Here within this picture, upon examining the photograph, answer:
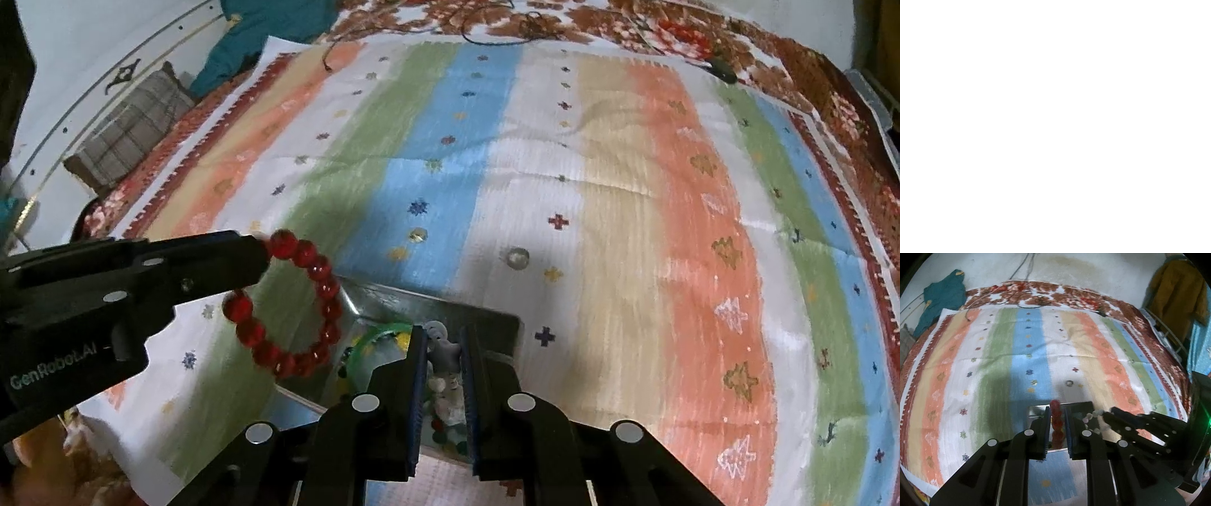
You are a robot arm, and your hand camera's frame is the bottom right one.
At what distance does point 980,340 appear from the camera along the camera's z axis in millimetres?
369

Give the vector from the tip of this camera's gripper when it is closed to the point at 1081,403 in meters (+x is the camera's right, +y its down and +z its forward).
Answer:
(0.051, 0.013, 0.123)

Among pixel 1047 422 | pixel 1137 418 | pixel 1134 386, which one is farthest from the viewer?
pixel 1134 386

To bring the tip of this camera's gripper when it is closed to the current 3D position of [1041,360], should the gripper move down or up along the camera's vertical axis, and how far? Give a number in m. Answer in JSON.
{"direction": "up", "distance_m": 0.102}

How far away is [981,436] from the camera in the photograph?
0.213 m

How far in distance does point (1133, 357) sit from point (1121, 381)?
0.742 feet

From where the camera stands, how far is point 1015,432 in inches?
9.56

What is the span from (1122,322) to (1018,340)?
829 millimetres

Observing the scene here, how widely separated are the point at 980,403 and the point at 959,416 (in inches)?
2.81

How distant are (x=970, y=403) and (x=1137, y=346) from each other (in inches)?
34.56

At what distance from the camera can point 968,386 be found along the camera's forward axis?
267mm

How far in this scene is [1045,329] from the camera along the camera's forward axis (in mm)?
475

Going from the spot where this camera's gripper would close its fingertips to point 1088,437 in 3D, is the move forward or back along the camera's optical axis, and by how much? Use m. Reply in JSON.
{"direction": "back", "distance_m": 0.060}

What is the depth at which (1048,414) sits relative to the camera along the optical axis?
0.106 metres

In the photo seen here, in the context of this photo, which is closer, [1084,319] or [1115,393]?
[1115,393]

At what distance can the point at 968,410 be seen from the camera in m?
0.235

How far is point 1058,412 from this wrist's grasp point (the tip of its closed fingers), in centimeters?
1.4

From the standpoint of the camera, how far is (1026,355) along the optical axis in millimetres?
373

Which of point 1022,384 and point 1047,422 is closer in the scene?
point 1047,422

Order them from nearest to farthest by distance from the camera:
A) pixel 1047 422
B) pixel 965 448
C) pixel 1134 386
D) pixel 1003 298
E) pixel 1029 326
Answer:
pixel 1047 422
pixel 965 448
pixel 1134 386
pixel 1029 326
pixel 1003 298

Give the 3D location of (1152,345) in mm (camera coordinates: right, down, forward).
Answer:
(776, -292, 713)

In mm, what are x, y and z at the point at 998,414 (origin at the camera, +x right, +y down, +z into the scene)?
(-143, 78, 253)

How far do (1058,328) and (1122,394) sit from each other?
0.381 meters

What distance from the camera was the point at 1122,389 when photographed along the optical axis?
0.387 metres

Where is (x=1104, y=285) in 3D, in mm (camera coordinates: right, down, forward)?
(424, -863, 758)

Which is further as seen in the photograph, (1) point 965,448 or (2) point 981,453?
(1) point 965,448

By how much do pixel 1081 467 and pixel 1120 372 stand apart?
0.372 meters
